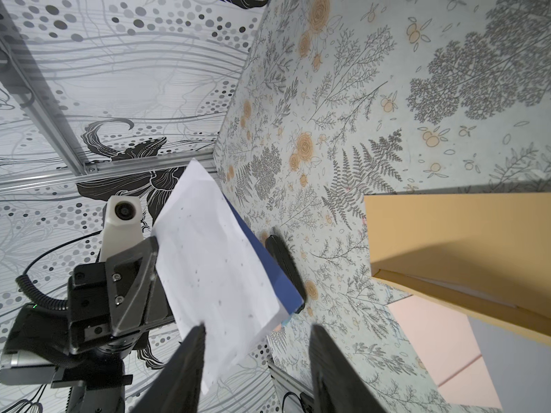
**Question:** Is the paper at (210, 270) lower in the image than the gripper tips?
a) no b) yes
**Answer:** a)

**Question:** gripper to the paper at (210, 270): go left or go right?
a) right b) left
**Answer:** b)

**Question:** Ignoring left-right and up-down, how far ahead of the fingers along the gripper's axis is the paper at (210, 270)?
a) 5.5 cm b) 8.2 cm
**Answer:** a)

